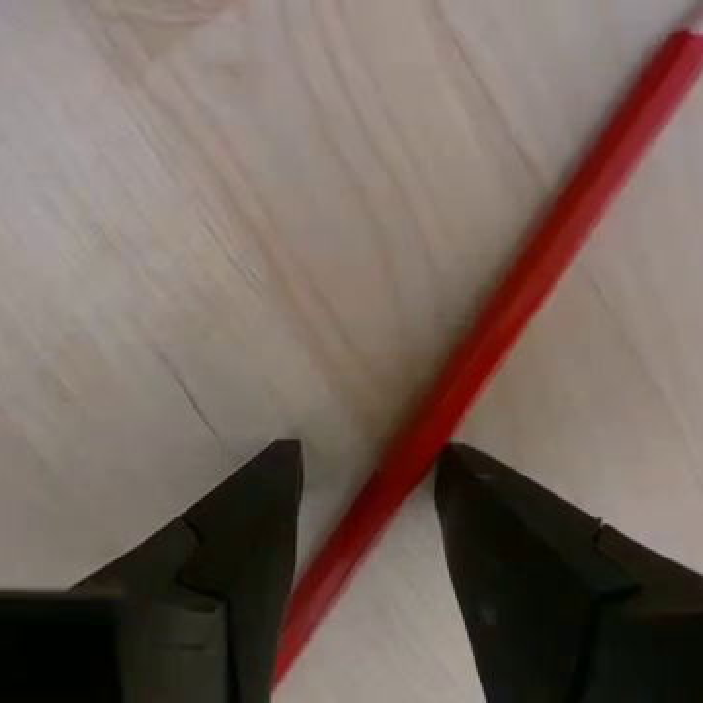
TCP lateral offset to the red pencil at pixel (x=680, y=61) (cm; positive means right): 4
